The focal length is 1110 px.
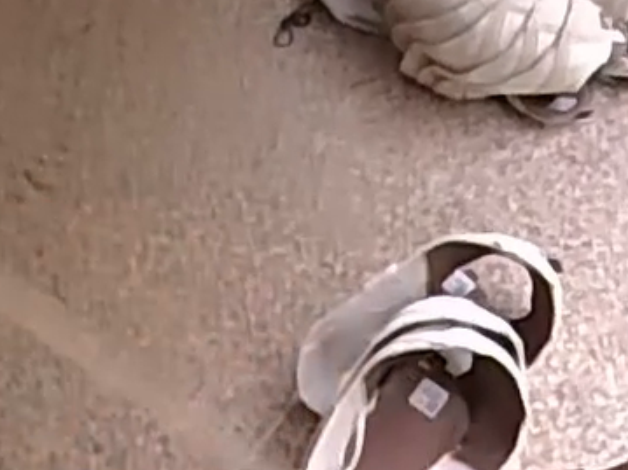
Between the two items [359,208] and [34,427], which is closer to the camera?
[34,427]

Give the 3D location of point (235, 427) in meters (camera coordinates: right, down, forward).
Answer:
(-0.068, 0.170, 0.991)

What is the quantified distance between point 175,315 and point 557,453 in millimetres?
398

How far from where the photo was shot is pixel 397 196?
3.844 ft

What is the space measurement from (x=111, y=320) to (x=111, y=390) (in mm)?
90

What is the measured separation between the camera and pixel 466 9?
3.843 feet

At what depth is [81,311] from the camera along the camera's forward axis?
44.27 inches

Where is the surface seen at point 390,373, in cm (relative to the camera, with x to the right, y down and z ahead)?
(6.5, 11.8, 94.0)

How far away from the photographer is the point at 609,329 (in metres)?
1.007

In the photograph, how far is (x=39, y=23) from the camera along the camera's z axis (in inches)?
59.00

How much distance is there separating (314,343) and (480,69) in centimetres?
38.0

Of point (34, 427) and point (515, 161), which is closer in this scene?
point (34, 427)

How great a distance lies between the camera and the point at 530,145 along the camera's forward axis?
1207 millimetres

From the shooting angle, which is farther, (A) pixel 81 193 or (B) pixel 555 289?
(A) pixel 81 193

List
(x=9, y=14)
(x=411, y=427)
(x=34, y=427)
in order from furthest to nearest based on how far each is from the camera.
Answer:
(x=9, y=14) → (x=34, y=427) → (x=411, y=427)

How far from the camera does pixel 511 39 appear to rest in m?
1.149

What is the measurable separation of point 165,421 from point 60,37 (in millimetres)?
646

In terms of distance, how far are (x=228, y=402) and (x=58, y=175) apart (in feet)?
1.288

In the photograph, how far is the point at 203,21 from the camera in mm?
1452

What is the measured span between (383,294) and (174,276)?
10.54 inches

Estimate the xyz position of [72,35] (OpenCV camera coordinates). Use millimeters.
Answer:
(-299, -251, 1472)

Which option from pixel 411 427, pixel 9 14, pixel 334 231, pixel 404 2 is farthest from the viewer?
pixel 9 14

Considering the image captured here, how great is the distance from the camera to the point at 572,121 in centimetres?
122.5
